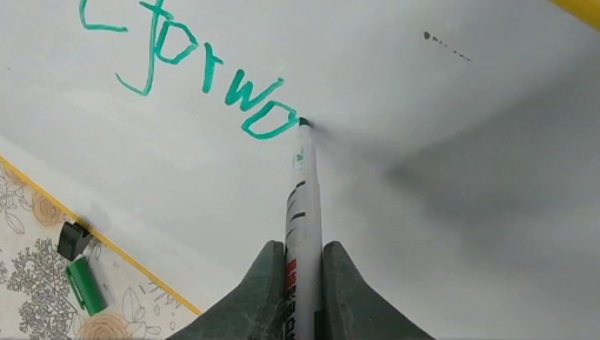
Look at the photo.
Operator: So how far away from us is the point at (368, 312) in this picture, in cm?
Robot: 9 cm
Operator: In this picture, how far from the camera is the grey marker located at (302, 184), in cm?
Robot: 15 cm
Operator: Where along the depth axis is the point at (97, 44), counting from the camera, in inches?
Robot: 9 in
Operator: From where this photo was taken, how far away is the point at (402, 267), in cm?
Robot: 20 cm
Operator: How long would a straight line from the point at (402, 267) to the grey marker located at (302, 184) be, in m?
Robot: 0.07 m
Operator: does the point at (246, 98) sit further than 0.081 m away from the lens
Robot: Yes
